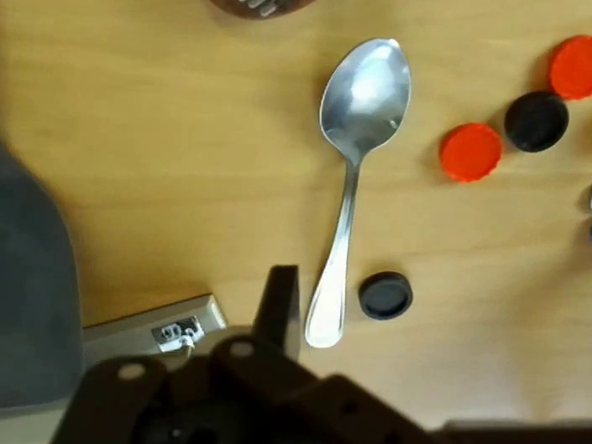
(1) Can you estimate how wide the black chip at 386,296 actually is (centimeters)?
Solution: 3.2 centimeters
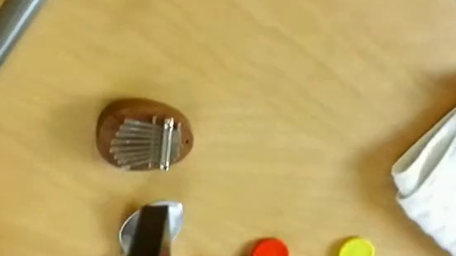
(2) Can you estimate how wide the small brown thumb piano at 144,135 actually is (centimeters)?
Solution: 6.9 centimeters
